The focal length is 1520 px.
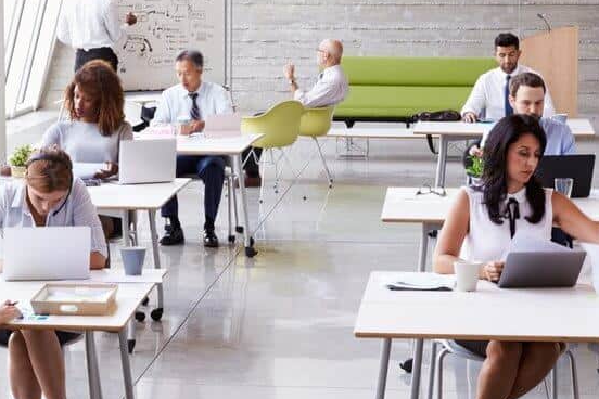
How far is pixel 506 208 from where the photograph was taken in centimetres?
562

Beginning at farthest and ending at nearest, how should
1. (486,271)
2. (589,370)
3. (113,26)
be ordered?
(113,26)
(589,370)
(486,271)

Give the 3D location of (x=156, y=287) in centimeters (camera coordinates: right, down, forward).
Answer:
(-80, 50, 855)

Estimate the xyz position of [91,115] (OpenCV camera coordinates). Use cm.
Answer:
(-108, -44, 788)

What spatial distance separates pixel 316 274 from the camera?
29.6ft

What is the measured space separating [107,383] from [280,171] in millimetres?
6968

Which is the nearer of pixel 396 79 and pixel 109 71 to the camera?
pixel 109 71

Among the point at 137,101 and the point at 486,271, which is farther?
the point at 137,101

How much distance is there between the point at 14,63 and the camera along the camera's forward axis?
18.0 metres

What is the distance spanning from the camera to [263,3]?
19.0 m

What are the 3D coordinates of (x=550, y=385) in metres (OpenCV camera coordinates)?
(1.02, 0.76, 6.36)

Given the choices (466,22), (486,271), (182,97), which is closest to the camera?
(486,271)

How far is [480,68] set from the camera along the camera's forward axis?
54.6ft

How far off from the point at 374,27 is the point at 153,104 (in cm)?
536

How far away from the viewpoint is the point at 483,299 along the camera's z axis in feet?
16.3

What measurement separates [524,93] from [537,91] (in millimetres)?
71

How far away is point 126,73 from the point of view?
14.1m

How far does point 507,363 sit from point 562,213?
697mm

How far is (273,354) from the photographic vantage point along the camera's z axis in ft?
23.4

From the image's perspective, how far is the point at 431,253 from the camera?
8.26m

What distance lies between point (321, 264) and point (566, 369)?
9.33 ft

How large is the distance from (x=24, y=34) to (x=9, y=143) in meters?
3.33

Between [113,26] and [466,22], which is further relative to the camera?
[466,22]
